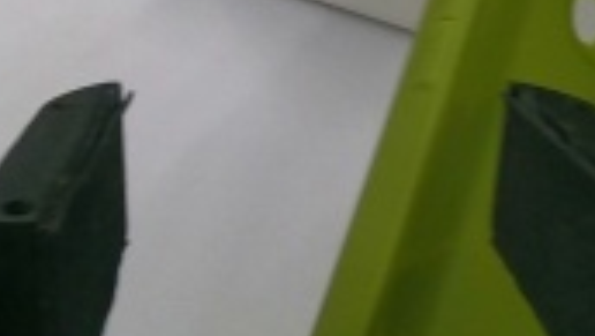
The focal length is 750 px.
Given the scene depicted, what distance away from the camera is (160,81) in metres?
0.340

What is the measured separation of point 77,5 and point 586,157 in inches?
13.66

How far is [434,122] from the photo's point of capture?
0.143 metres

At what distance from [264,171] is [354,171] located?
35 millimetres

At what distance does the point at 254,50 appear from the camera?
35.3 centimetres

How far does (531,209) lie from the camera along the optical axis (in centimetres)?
9.2

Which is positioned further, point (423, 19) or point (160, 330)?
point (160, 330)

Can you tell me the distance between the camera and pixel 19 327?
0.073 m

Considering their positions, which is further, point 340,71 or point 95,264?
point 340,71

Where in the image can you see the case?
[437,254]

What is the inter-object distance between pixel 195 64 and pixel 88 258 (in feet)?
0.894

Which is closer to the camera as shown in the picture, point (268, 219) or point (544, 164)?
point (544, 164)

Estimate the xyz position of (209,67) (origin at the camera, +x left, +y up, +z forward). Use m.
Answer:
(0.042, 0.047, 0.346)

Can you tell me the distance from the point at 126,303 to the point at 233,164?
0.072 metres

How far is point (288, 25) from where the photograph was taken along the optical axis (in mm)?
364

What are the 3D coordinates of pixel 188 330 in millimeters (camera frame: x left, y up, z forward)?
(37, -54, 254)

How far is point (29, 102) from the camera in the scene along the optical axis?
335 mm

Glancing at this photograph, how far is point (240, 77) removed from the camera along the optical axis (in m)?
0.340
